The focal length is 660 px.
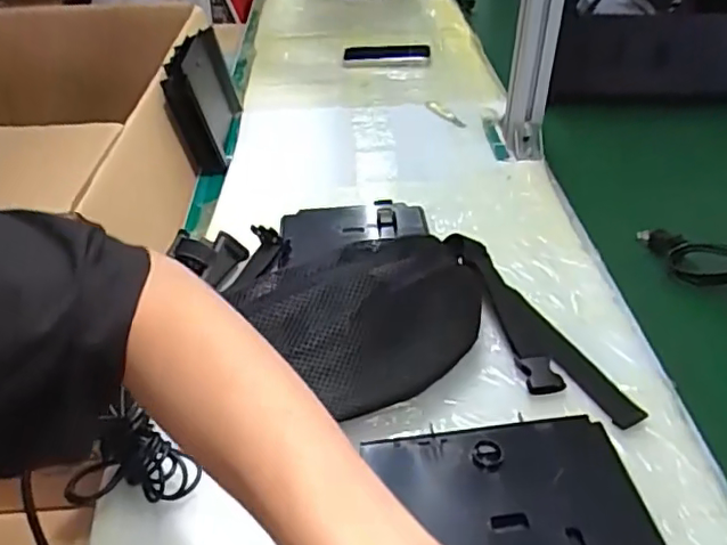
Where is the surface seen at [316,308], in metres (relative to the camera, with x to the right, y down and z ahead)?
(-0.036, 0.028, 0.505)

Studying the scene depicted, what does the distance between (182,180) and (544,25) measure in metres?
0.48

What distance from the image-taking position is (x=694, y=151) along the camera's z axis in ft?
3.32

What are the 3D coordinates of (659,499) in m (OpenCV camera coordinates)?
(0.196, 0.151, 0.437)

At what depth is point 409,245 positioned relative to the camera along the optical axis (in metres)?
0.55

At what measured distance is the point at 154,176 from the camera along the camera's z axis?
0.85 metres

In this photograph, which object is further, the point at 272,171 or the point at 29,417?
the point at 272,171

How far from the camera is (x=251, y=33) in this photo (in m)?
1.25

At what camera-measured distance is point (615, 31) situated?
2.837 feet

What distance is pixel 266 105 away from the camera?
3.292ft

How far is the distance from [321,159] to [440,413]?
24.36 inches

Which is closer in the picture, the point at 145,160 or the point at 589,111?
the point at 145,160

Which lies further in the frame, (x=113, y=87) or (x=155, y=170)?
(x=113, y=87)

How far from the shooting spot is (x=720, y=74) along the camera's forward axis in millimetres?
925

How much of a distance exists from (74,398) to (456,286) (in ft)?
1.12

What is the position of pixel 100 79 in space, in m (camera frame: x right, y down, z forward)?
(-0.423, -0.311, 1.061)

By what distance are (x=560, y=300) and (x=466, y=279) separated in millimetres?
97

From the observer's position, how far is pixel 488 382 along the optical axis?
52.6 centimetres

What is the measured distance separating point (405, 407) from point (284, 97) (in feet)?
2.11

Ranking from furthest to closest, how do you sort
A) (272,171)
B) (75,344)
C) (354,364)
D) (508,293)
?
1. (272,171)
2. (508,293)
3. (354,364)
4. (75,344)

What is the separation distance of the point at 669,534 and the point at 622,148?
71.4cm

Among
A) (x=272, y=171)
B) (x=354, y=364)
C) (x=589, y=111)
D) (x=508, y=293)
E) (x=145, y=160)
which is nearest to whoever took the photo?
(x=354, y=364)

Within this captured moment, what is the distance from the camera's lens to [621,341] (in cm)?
55.4
